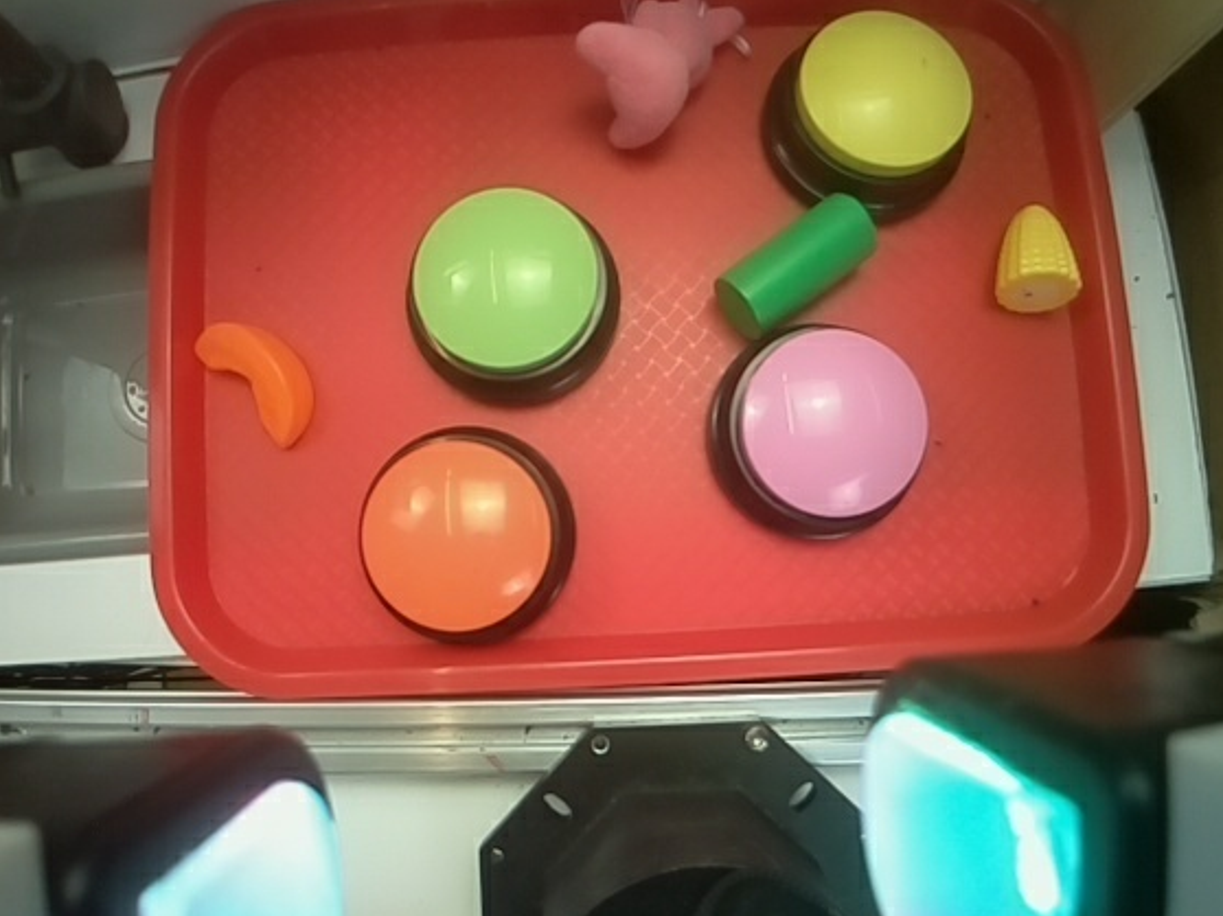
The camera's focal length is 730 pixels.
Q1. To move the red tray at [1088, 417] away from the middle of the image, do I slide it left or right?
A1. right

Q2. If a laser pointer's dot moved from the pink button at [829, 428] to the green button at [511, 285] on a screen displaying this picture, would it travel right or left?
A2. left

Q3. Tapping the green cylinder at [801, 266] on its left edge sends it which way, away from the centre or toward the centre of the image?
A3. away from the centre

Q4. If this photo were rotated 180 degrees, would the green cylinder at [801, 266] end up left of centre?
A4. yes

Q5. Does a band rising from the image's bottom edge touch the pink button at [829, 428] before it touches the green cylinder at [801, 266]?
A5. yes

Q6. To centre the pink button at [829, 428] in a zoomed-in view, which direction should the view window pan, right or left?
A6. right

